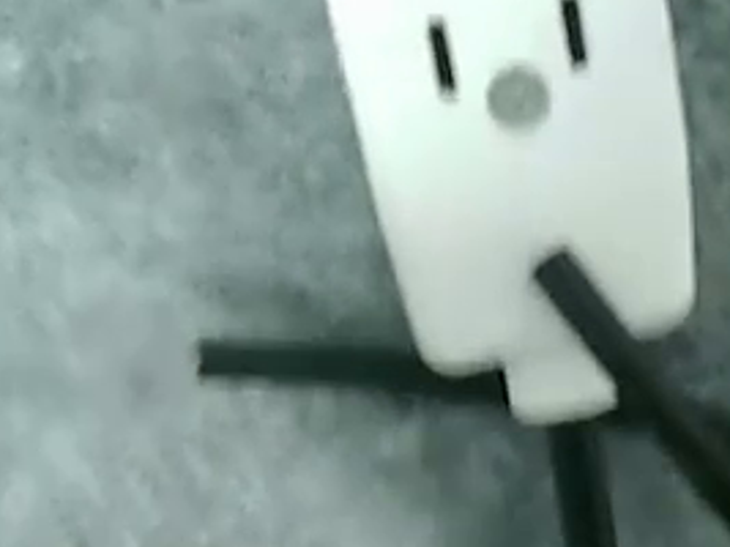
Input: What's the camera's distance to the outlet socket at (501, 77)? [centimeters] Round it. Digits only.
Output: 11
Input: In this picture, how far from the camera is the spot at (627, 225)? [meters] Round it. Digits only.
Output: 0.12
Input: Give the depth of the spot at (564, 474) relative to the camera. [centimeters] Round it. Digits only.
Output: 14
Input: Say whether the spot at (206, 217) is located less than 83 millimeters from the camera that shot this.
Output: nope
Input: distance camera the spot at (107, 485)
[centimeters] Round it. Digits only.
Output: 15
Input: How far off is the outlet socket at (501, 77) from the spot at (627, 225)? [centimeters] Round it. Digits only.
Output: 2
